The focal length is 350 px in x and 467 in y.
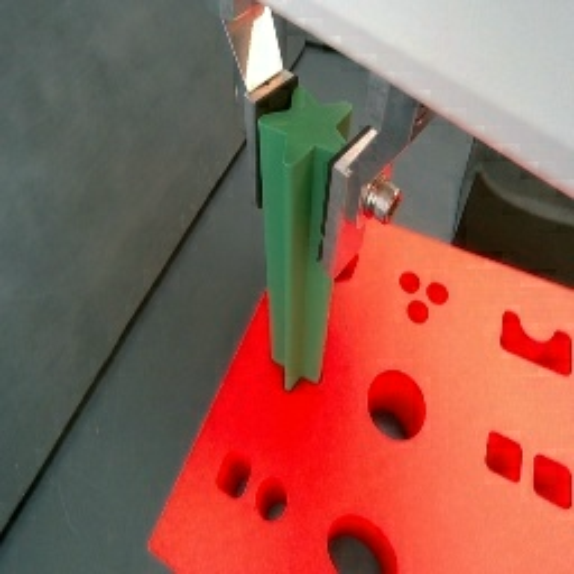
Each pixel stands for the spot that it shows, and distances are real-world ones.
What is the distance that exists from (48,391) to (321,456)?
0.22 metres

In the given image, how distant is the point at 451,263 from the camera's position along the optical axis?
0.868ft

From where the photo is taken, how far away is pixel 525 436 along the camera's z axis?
20.4 centimetres

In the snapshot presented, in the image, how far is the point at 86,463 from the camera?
0.889 feet

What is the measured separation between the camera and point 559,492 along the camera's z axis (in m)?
0.20

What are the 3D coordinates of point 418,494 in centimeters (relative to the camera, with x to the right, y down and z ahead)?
(7.7, 8.6, 19.6)

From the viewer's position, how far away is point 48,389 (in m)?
0.27

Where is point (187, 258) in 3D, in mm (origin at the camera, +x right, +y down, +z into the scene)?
(-95, -23, 360)

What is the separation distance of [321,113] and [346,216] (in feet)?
0.12

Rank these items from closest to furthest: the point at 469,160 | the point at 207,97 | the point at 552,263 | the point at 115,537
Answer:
the point at 115,537, the point at 552,263, the point at 469,160, the point at 207,97

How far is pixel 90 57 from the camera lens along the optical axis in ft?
1.02

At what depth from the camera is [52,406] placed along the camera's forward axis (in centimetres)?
27.3

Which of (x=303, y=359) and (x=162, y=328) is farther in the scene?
(x=162, y=328)

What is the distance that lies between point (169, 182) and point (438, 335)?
274 millimetres

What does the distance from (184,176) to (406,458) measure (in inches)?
11.61

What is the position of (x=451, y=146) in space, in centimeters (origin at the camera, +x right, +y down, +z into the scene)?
(19.4, -12.1, 39.5)

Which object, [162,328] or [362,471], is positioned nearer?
[362,471]

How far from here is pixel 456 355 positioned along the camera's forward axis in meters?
0.23

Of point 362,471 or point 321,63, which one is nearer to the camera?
point 362,471

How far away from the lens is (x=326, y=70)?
49.3 centimetres

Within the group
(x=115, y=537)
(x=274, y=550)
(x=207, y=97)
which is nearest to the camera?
(x=274, y=550)

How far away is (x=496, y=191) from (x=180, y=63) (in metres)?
0.32

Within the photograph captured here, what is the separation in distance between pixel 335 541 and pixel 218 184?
0.997 ft
